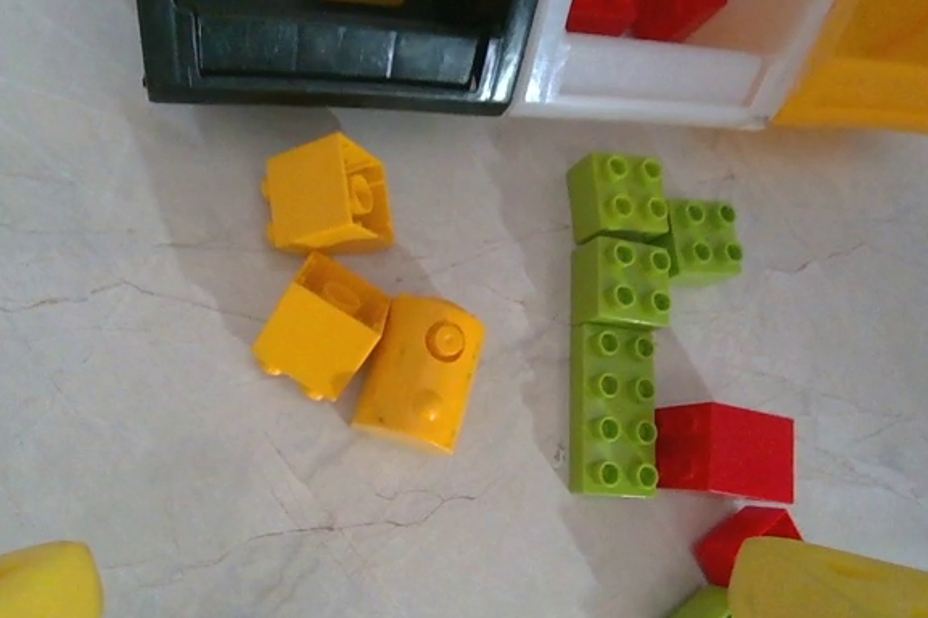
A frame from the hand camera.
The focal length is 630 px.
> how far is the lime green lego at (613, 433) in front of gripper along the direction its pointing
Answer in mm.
~123mm
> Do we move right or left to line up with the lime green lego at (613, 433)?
right
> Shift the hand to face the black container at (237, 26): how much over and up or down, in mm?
51mm left and 73mm up
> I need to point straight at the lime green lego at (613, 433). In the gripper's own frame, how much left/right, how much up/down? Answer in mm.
74mm right and 61mm down
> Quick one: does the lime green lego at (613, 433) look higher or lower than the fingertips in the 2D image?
higher
